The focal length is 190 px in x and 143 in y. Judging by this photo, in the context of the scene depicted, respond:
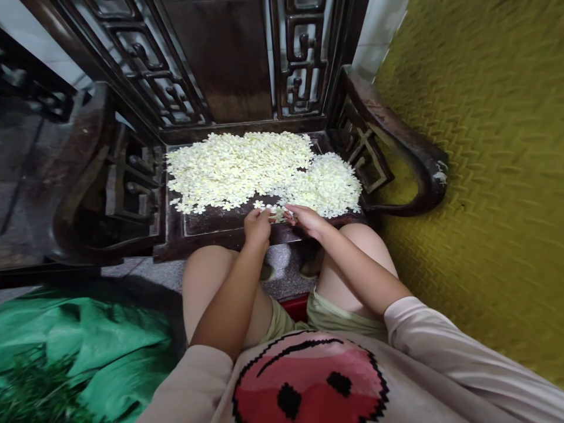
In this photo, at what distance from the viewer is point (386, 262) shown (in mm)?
368

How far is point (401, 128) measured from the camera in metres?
0.356

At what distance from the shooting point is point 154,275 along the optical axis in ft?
2.620

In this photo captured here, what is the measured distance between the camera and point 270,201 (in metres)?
0.551

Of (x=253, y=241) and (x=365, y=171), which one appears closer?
(x=253, y=241)

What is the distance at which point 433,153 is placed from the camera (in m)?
0.304

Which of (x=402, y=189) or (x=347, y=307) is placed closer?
(x=347, y=307)

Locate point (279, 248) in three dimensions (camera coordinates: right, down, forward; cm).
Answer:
(-0.9, 21.9, 82.1)

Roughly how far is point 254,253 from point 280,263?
20.89 inches

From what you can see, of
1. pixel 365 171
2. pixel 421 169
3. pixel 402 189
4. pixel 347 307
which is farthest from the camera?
pixel 365 171

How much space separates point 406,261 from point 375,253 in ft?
0.491

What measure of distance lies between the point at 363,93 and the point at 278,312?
0.655m

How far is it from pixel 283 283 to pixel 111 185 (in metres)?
0.703

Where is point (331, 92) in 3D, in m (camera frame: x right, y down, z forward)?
(0.140, -0.443, 0.515)

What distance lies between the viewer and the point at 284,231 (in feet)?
1.677

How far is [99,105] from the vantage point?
40.3 cm

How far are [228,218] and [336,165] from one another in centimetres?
37.4

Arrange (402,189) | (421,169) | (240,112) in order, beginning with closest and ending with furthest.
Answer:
(421,169) → (402,189) → (240,112)

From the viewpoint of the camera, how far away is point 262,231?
335mm

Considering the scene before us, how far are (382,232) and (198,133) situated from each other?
721 mm

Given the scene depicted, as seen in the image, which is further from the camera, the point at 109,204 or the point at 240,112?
the point at 240,112

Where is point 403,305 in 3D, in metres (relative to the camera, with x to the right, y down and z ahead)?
(0.177, 0.182, 0.262)

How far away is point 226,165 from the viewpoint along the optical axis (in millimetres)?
498
